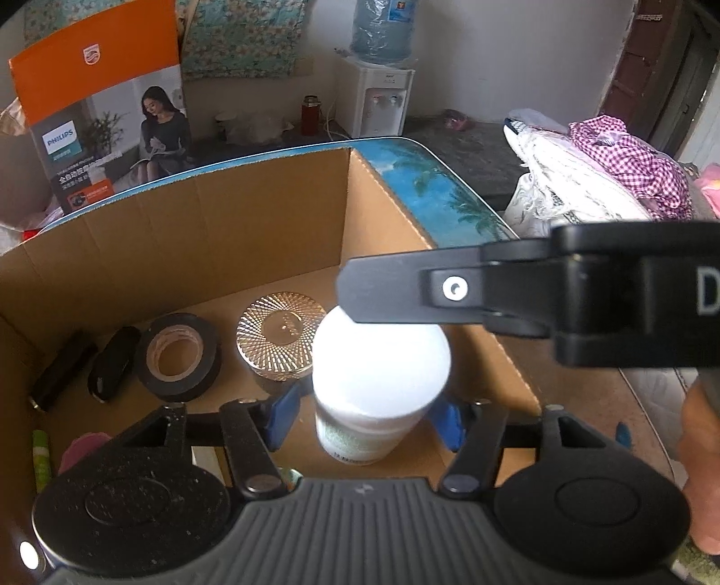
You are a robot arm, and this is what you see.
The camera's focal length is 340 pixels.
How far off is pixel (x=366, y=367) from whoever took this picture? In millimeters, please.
I'd say 119mm.
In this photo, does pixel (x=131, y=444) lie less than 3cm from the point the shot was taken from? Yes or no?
no
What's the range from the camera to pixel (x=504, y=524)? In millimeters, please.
That's 46mm.
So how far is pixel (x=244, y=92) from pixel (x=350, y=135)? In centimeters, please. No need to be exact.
My estimate is 55cm.
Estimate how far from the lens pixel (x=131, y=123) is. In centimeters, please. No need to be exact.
Maybe 63cm.
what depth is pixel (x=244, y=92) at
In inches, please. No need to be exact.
Close to 49in.
